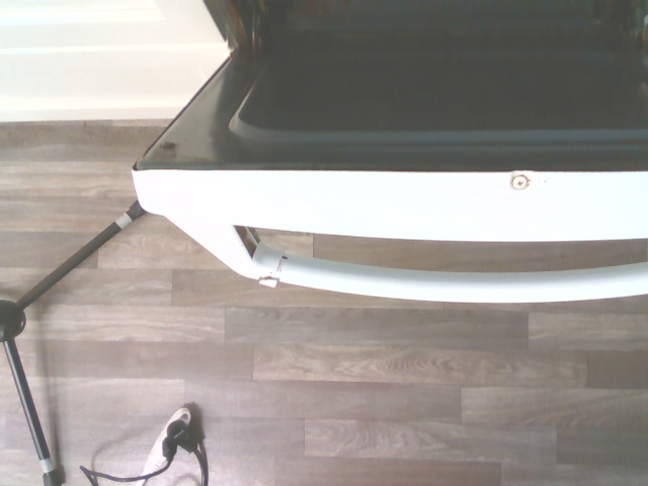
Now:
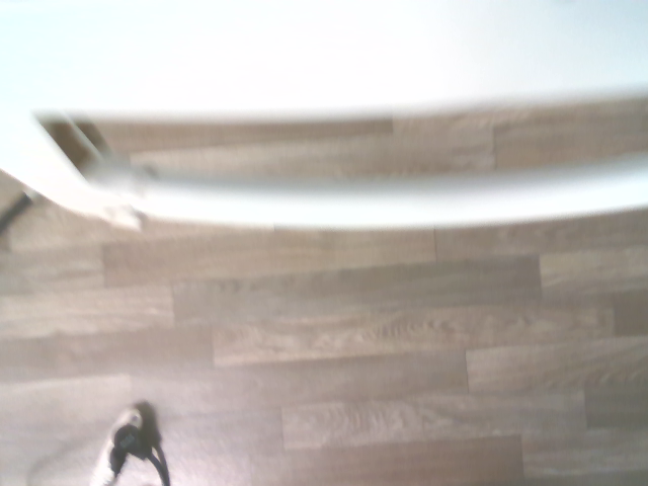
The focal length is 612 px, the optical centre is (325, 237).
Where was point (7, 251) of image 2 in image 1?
[94, 268]
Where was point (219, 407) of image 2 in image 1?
[253, 413]
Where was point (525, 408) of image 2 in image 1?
[507, 440]
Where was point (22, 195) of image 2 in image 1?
[114, 225]
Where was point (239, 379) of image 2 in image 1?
[272, 391]
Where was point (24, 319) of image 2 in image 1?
[103, 325]
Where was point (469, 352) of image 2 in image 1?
[463, 389]
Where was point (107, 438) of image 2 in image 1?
[163, 431]
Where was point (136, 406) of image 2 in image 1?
[186, 406]
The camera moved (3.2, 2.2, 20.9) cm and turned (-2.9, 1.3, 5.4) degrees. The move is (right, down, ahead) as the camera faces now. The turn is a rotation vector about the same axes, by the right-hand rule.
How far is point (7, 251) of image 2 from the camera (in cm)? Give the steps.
Match in image 1: (94, 268)
Lens distortion: small
With the camera's turn undone = (94, 268) rotated by (2.9, -1.3, -5.4) degrees = (81, 260)
Parallax in x = 81 - 7 = 74 px
Pixels from centre = 81 - 325 = -244 px
Depth = (focal length · move right - pixels from centre · move ahead) / parallax = (612 · 3.2 - (-244) · 20.9) / 74 = (1958.4 - (-5099.6)) / 74 = 7058 / 74 = 95.4 cm
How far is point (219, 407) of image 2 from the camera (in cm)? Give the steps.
Match in image 1: (253, 413)
Lens distortion: small
With the camera's turn undone = (253, 413) rotated by (2.9, -1.3, -5.4) degrees = (255, 387)
Parallax in x = 255 - 219 = 36 px
Pixels from centre = 255 - 325 = -70 px
Depth = (focal length · move right - pixels from centre · move ahead) / parallax = (612 · 3.2 - (-70) · 20.9) / 36 = (1958.4 - (-1463)) / 36 = 3421.4 / 36 = 95.0 cm
